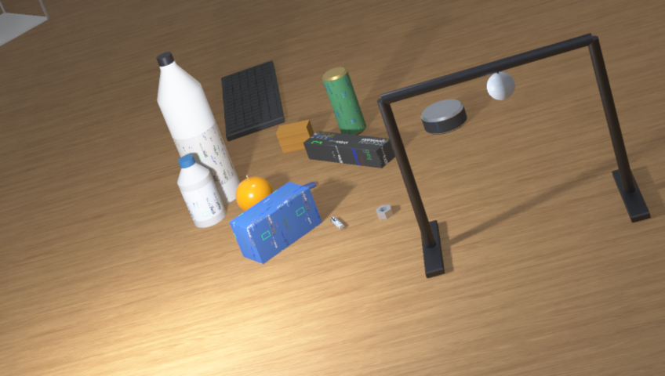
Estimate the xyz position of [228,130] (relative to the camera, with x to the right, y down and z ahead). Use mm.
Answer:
(-223, -124, 2820)

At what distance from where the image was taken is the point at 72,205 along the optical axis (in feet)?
9.085

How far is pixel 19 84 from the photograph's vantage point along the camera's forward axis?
361.3 centimetres

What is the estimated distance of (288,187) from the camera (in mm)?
2342

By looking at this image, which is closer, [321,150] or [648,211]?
[648,211]

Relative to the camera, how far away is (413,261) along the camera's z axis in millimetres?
2133

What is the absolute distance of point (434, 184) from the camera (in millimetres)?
2341

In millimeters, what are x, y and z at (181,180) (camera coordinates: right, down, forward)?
(-282, -14, 2449)

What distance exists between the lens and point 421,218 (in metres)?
2.103

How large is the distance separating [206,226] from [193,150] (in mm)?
148

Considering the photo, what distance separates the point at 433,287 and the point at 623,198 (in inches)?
13.15

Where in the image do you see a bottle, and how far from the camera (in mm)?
(194,125), 2463 mm

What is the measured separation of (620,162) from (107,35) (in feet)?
6.748

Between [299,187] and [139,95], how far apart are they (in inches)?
40.19

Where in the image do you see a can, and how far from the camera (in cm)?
(444, 117), 248.7 cm

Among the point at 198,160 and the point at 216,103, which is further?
the point at 216,103

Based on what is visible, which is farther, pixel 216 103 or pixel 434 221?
pixel 216 103

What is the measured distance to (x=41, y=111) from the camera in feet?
11.008

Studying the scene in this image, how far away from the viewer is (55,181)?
2917mm
